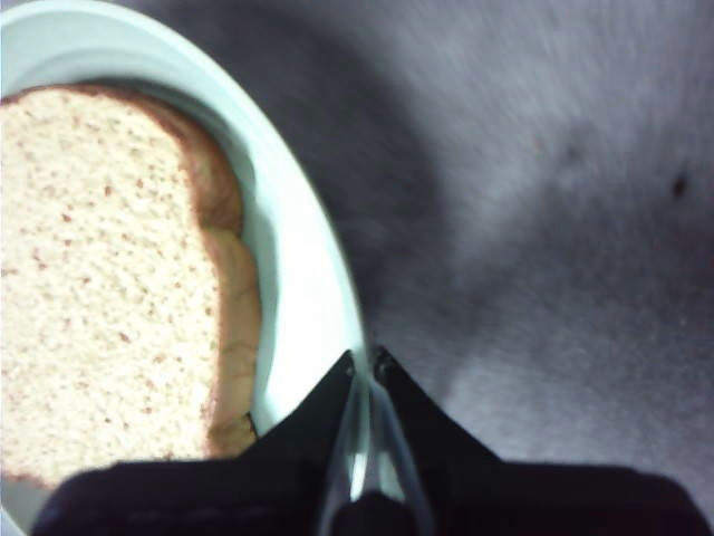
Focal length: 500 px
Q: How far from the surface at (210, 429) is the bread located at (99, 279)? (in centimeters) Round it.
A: Around 6 cm.
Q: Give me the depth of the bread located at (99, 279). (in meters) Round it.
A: Around 0.16 m.
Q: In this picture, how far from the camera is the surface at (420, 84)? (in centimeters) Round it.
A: The depth is 13 cm.
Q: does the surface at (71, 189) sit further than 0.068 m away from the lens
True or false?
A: true
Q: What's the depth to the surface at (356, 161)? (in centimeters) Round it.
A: Estimated at 14 cm.
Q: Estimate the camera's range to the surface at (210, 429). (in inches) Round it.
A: Estimated at 6 in.
